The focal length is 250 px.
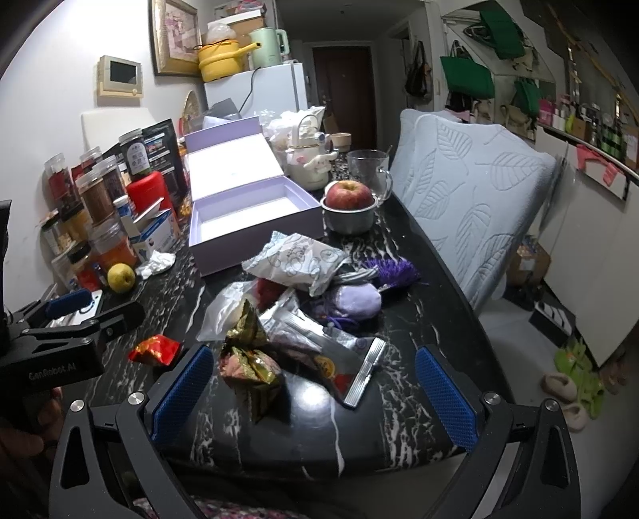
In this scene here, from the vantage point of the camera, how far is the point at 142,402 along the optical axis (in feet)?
0.204

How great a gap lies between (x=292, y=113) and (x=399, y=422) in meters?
0.752

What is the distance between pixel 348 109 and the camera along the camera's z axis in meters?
3.239

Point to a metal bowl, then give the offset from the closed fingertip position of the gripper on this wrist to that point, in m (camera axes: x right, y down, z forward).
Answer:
(349, 222), offset (0.055, -0.115, 0.250)

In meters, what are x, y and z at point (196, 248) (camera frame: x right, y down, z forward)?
(-0.177, -0.036, 0.338)

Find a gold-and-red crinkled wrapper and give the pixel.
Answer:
(250,361)

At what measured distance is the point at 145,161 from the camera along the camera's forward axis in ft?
1.341

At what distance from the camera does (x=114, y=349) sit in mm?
258

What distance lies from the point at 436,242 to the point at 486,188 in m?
0.171

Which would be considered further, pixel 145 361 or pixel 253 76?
pixel 253 76

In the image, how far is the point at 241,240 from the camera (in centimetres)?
36.2

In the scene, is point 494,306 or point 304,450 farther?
point 494,306

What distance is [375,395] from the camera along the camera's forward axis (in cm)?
20.1

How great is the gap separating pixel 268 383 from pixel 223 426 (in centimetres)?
8.7

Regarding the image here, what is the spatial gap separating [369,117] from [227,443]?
13.761 feet

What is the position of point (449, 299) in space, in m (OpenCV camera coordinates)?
(0.172, 0.034, 0.280)

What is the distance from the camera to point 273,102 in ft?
3.242

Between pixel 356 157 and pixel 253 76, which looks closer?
pixel 356 157

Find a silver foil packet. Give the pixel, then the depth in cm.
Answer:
[340, 351], 20.0 cm

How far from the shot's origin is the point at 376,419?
0.601 feet
